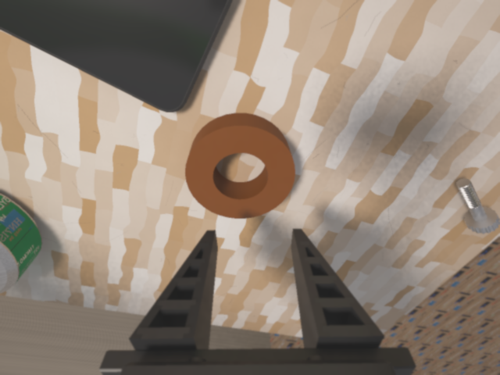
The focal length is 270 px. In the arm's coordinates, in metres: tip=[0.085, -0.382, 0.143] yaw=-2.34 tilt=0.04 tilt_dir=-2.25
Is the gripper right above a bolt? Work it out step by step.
Bolt: pixel (478, 215)
Going straight down, the gripper lands at: (250, 177)
Offset right in the image ≈ 0.158 m
Offset up in the image ≈ -0.029 m
Image right, in the arm's axes = (cos(yaw), sin(yaw)) = (cos(-2.34), sin(-2.34)) = (-0.696, -0.718)
Image up, in the arm's axes = (-sin(yaw), cos(yaw)) = (0.718, -0.696)
Move = offset right × image right + offset up × image up = 0.158 × (-0.696, -0.718) + (-0.029) × (0.718, -0.696) = (-0.131, -0.093) m
Target = tip + move = (0.085, -0.382) + (-0.131, -0.093) = (-0.046, -0.475) m
Distance to move = √((-0.131)² + (-0.093)²) = 0.161 m
Lined up (within 0.02 m)? 0.161 ≥ 0.02, so no
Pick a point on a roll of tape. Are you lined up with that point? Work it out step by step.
Roll of tape: pixel (240, 140)
Going straight down, the gripper lands at: (250, 177)
Offset right in the image ≈ -0.006 m
Offset up in the image ≈ 0.036 m
Image right, in the arm's axes = (cos(yaw), sin(yaw)) = (cos(-2.34), sin(-2.34)) = (-0.696, -0.718)
Image up, in the arm's axes = (-sin(yaw), cos(yaw)) = (0.718, -0.696)
Move = offset right × image right + offset up × image up = -0.006 × (-0.696, -0.718) + 0.036 × (0.718, -0.696) = (0.030, -0.021) m
Target = tip + move = (0.085, -0.382) + (0.030, -0.021) = (0.115, -0.403) m
Distance to move = √(0.030² + (-0.021)²) = 0.037 m
Lined up (within 0.02 m)? 0.037 ≥ 0.02, so no
